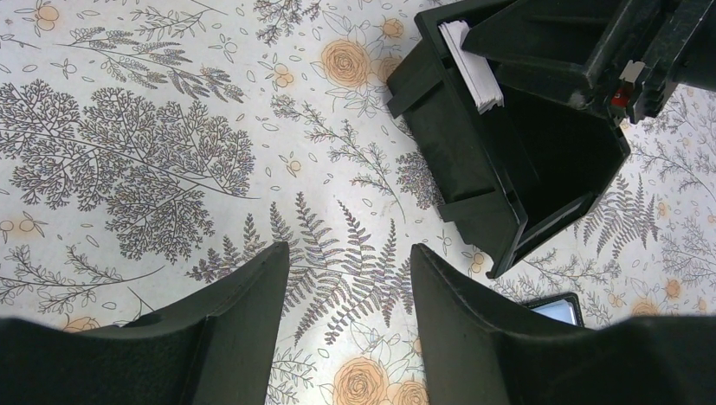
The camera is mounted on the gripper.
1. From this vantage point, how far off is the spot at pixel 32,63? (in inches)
8.6
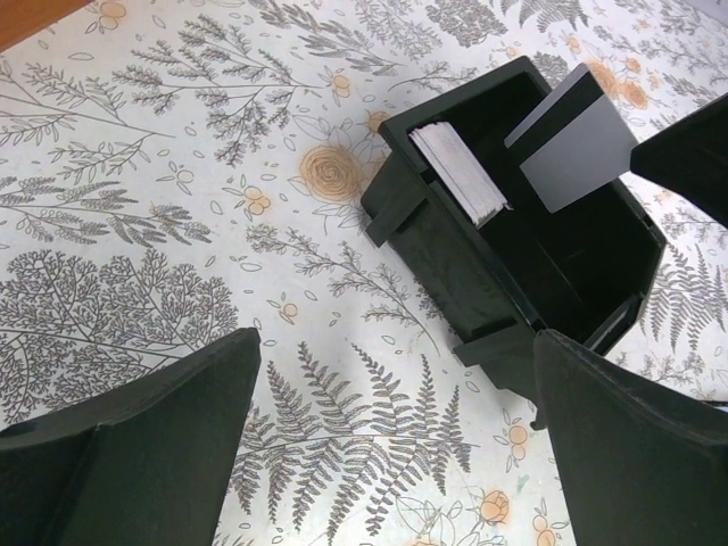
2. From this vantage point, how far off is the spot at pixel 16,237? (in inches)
9.6
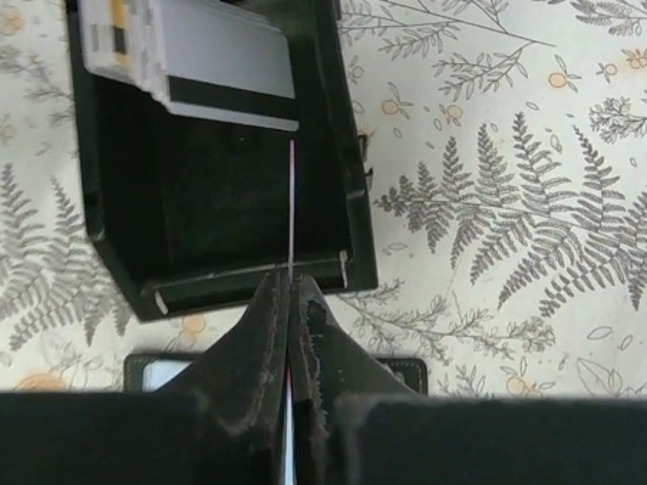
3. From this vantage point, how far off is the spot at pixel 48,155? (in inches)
13.6
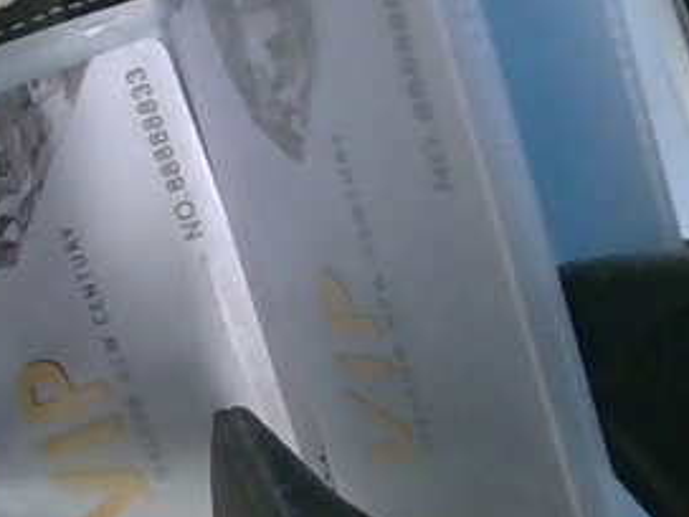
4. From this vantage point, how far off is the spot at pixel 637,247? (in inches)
4.4
